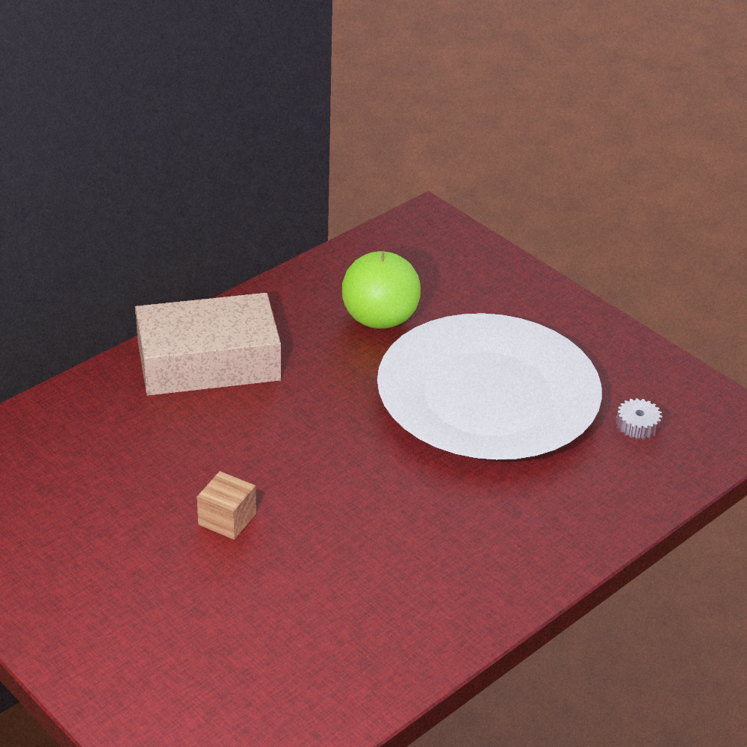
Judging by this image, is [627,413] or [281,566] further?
[627,413]

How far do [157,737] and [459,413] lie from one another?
45.2cm

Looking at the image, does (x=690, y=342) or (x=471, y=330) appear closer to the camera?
(x=471, y=330)

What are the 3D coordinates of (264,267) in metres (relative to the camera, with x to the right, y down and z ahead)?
(-0.133, -0.129, 2.005)

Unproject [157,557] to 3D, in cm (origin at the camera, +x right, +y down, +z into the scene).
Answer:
(-18.5, 15.7, 140.5)

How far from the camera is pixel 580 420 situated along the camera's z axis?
153.6cm

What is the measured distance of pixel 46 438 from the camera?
1514mm

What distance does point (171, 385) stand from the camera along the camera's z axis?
156.1cm

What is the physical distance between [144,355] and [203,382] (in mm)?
65

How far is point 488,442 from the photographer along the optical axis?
4.970ft

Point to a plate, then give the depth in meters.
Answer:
(489, 386), 1.585 meters

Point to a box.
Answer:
(208, 343)

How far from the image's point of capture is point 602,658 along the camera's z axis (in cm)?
219.2

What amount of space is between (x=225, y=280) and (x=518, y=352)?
1.574ft

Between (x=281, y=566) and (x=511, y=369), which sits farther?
(x=511, y=369)

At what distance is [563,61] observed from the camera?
134.41 inches

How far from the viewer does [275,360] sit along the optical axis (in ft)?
5.15

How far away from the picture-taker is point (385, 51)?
3.42 meters

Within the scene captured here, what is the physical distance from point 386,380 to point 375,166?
1.57m
